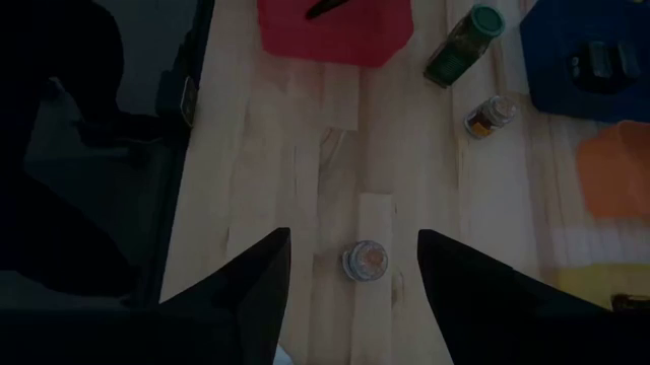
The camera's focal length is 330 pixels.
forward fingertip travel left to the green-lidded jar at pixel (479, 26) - 30.6 cm
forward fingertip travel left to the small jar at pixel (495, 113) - 31.5 cm
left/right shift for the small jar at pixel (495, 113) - 19.7 cm right
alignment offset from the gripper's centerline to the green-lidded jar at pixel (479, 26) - 15.9 cm right, 9.3 cm up
